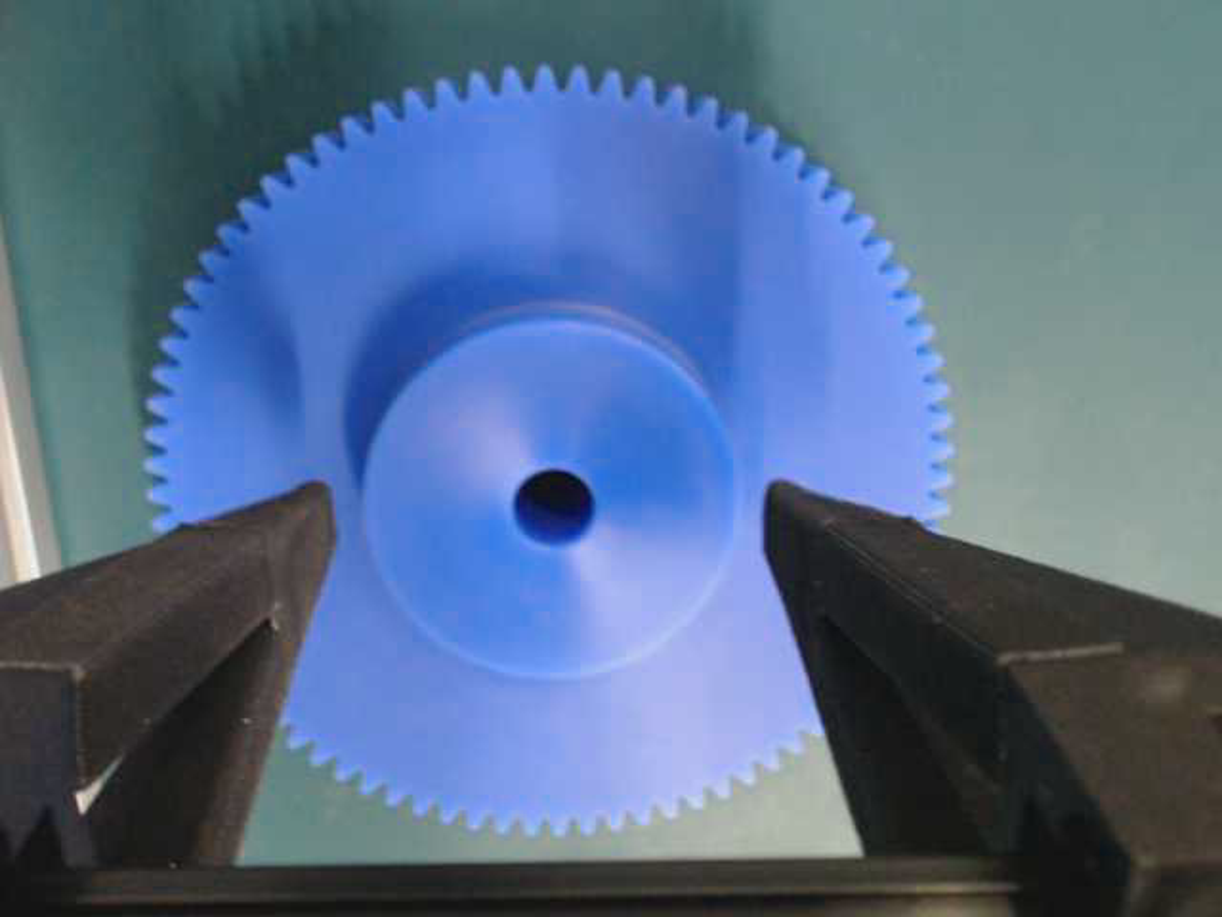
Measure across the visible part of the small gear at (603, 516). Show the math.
Actual size ≈ 12.4 cm
Opposite edges: (357, 117), (758, 765)
Size in the image = √((758 - 357)² + (765 - 117)²) = 762 px
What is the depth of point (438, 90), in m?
0.17
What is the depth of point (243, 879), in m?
0.09
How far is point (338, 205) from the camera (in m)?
0.17
